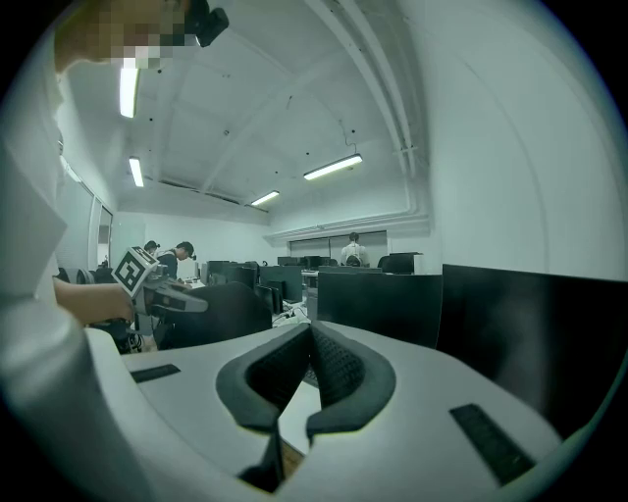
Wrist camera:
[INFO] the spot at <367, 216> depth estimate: 296.3 cm
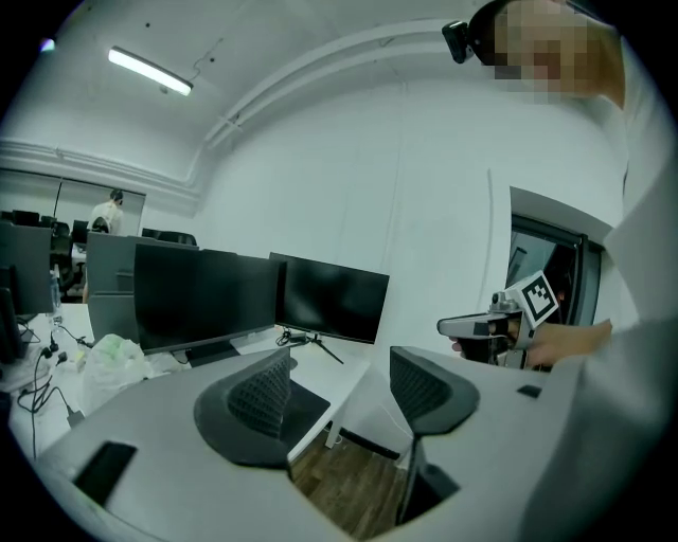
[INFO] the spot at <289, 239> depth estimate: 115.7 cm
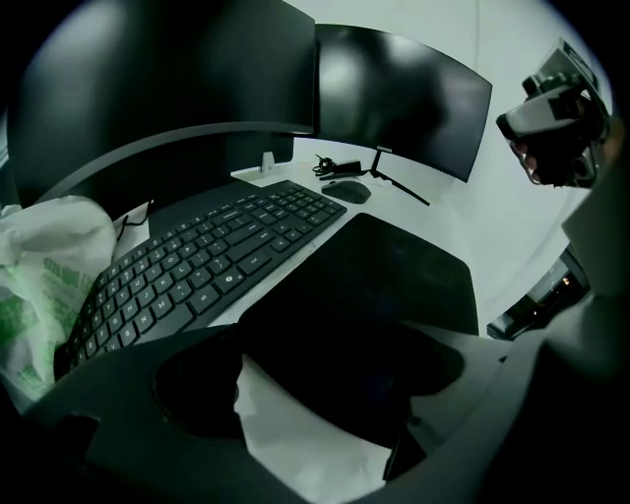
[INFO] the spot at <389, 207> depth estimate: 30.2 cm
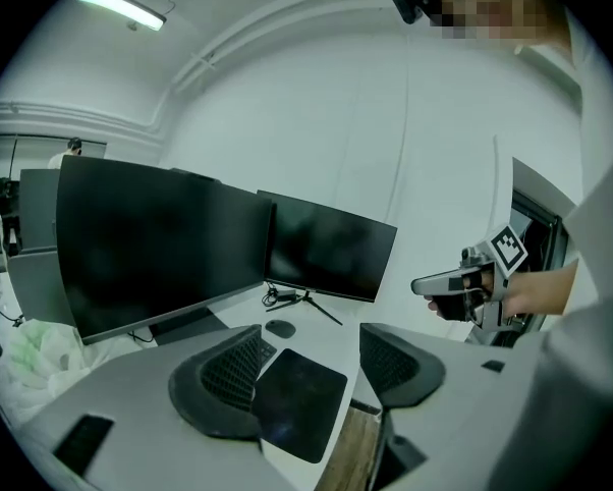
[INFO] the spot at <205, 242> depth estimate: 33.3 cm
